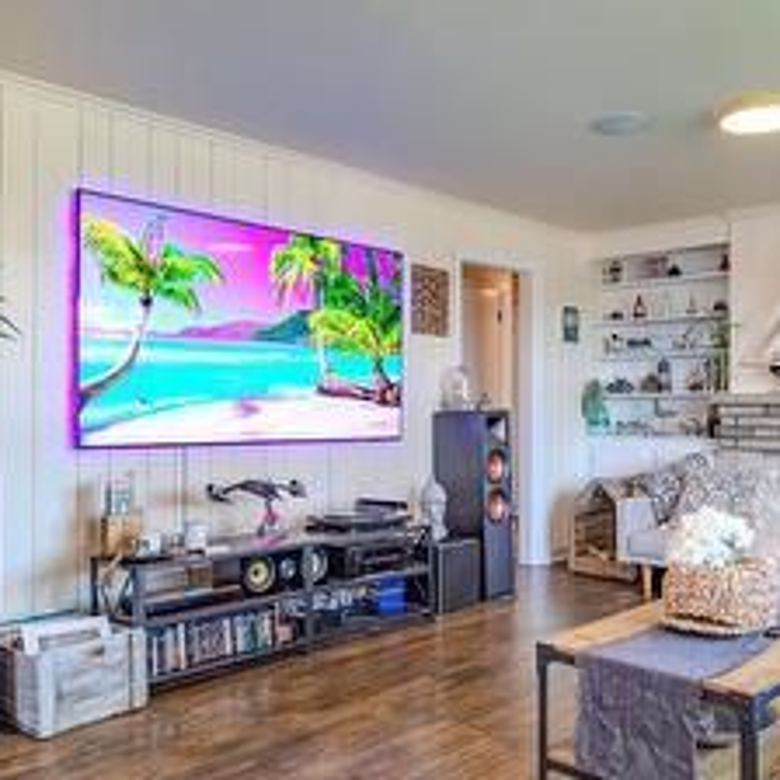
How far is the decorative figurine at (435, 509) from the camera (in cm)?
476.8
